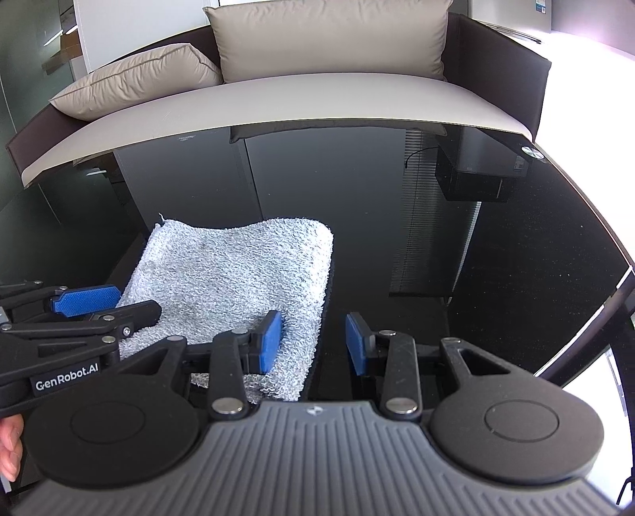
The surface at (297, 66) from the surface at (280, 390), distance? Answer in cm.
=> About 112.0cm
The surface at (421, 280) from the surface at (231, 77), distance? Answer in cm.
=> About 119.9cm
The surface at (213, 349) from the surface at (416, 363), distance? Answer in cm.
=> About 6.1cm
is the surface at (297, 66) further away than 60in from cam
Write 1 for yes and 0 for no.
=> 0
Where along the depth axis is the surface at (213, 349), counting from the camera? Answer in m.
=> About 0.085m
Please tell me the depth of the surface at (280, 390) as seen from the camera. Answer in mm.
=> About 124mm
